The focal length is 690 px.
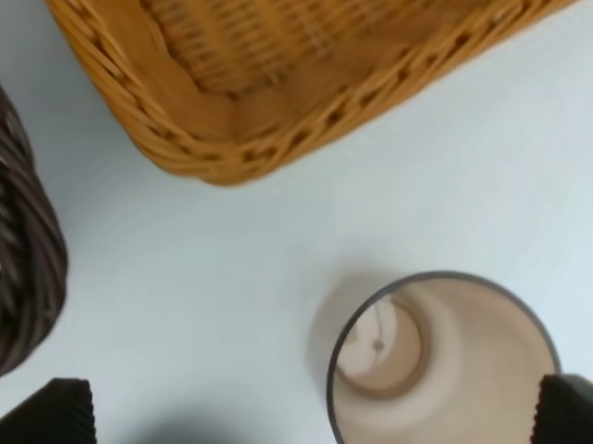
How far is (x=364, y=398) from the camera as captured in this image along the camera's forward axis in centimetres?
28.4

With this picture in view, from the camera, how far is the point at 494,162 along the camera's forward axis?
301 mm

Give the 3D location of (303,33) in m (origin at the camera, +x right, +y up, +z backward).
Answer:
(0.003, 0.077, -0.282)

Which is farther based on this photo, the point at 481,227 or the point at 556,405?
the point at 481,227

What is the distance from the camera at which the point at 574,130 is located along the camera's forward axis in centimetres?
30.4

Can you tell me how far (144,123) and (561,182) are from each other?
186 mm

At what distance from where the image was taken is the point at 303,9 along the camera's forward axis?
0.926ft

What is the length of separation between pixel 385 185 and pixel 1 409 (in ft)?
0.582

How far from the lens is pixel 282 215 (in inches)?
11.41

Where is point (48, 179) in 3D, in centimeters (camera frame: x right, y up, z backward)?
(-9.8, 1.7, -27.5)

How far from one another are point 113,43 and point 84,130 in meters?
0.068

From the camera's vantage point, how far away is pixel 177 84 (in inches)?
9.91

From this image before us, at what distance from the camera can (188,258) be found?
0.932ft

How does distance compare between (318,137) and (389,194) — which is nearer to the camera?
(318,137)

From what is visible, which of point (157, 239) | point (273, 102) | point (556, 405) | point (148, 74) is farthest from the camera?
point (157, 239)

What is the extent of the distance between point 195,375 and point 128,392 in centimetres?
2.7

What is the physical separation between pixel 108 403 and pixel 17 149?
0.416 feet

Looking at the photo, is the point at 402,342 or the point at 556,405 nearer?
the point at 556,405

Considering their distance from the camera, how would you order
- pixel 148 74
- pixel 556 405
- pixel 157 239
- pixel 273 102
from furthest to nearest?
pixel 157 239 → pixel 273 102 → pixel 148 74 → pixel 556 405

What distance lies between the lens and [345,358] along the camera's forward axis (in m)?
0.286

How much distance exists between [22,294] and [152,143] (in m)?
0.059

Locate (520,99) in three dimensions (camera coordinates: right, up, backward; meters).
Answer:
(0.097, 0.053, -0.302)

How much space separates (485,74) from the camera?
30.0 centimetres
